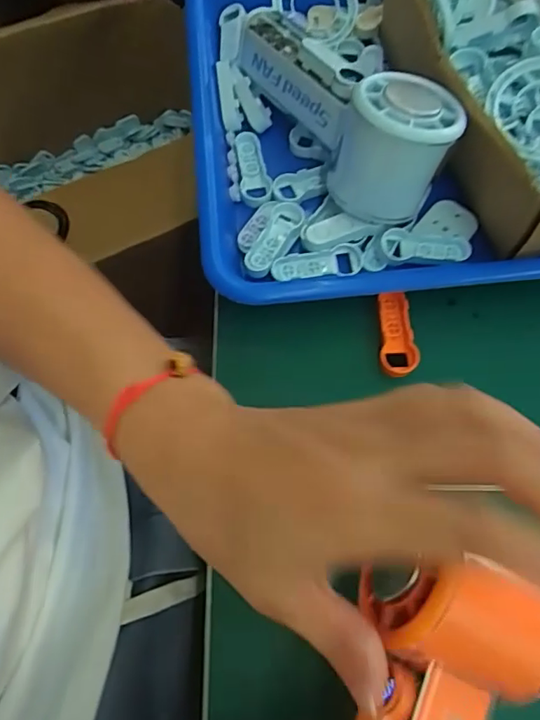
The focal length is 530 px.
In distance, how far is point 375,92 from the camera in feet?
0.856

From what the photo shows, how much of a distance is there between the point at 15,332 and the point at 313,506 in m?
0.164

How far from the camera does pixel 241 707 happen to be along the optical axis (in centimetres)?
25.9

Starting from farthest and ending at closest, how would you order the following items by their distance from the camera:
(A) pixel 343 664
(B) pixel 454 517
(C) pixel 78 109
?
(C) pixel 78 109, (A) pixel 343 664, (B) pixel 454 517

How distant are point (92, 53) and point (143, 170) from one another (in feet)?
0.554

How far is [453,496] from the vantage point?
0.153 meters

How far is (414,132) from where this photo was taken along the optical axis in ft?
0.810

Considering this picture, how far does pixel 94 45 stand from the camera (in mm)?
657

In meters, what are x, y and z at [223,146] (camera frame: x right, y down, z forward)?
(-0.030, -0.135, 0.329)

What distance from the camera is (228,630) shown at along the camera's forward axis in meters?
0.277

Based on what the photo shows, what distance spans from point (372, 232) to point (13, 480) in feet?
0.736

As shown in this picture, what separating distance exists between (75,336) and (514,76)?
9.60 inches

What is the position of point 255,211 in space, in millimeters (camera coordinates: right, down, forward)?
(-9, -89, 315)

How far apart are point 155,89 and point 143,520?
62.7 cm

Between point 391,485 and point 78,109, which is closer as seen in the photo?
point 391,485

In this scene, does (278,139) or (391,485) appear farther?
(278,139)

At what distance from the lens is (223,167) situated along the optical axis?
32.0cm

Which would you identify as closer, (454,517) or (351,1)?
(454,517)

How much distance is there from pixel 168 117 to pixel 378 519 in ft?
2.668

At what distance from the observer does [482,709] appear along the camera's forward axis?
0.189 metres

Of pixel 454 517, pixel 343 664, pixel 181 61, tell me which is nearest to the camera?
pixel 454 517

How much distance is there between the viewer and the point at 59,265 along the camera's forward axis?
241mm

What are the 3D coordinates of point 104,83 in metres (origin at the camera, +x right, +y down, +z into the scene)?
(-0.231, -0.384, 0.717)
